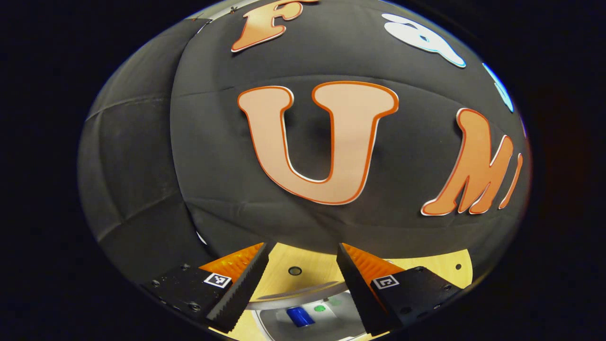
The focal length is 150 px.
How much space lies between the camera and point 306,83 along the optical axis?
0.894 ft

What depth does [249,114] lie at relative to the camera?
1.110 ft

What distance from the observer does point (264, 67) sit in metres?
0.285

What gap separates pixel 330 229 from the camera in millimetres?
468

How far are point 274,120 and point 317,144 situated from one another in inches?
4.71

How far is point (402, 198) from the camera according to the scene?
316mm

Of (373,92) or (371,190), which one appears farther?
(371,190)

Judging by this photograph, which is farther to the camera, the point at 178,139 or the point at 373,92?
the point at 178,139

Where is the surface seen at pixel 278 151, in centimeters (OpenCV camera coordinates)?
(-6.2, -6.2, 37.2)

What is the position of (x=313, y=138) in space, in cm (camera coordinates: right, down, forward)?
(2.1, -8.7, 32.6)

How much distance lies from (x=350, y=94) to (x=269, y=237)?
2.140ft

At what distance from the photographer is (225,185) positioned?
45.6cm

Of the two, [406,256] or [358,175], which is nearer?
[358,175]

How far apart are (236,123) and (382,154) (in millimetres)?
383

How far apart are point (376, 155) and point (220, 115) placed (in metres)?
0.433

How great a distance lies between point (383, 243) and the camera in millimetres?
428

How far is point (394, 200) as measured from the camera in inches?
12.83
